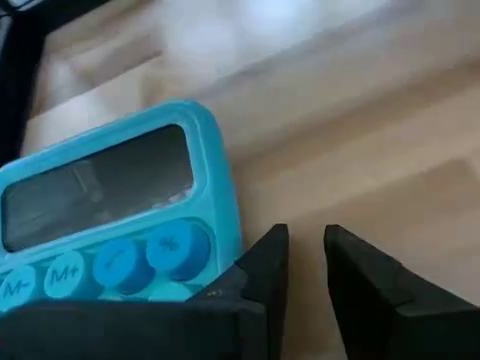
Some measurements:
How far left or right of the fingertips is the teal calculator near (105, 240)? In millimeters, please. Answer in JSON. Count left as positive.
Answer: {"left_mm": 64}
